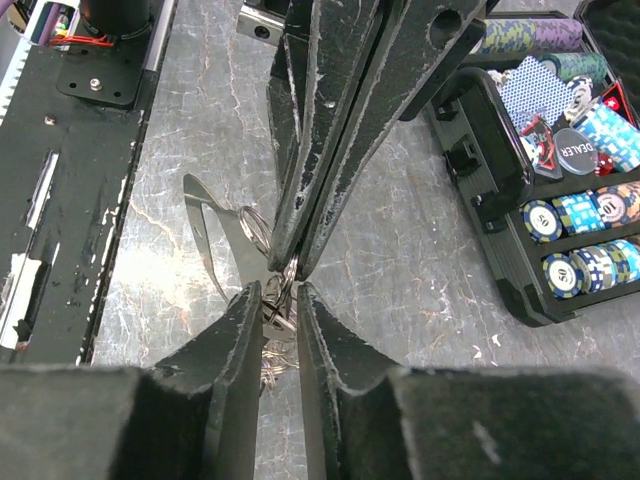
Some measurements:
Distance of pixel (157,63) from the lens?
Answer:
approx. 0.419 m
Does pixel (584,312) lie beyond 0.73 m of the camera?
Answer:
no
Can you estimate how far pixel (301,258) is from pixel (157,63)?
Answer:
approx. 0.372 m
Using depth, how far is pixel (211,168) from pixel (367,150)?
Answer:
approx. 0.300 m
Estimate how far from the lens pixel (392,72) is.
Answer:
approx. 0.116 m
